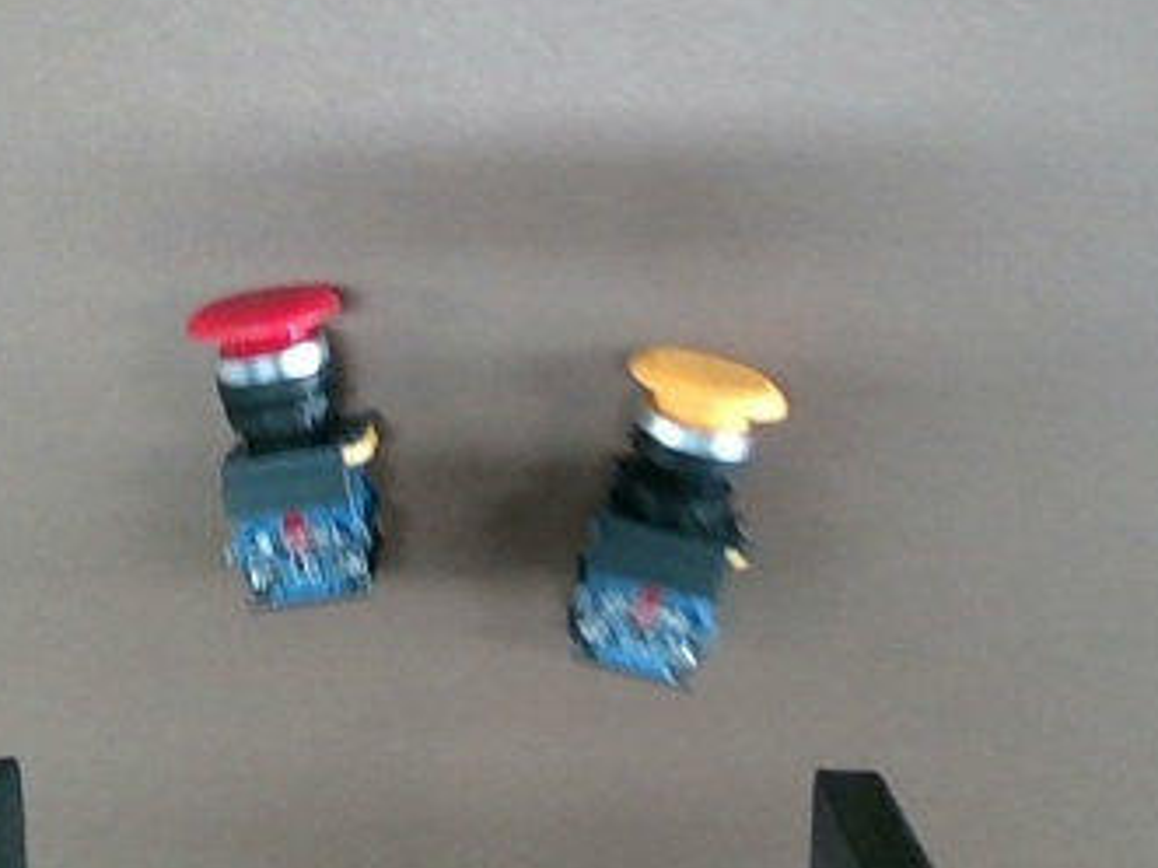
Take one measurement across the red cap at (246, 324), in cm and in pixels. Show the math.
Real size ~ 3.7 cm
Edges: (195, 335), (342, 306)
Size in pixels = sqrt((342 - 195)**2 + (335 - 306)**2) = 150 px
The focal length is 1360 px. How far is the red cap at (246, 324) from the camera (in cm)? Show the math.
Distance from the camera = focal length * real size / size in pixels = 1360 * 3.7 / 150 = 33.5 cm
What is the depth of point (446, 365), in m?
0.364
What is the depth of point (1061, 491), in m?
0.362
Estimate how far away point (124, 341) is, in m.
0.366
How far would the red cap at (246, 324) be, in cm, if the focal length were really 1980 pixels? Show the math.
Distance from the camera = focal length * real size / size in pixels = 1980 * 3.7 / 150 = 48.8 cm
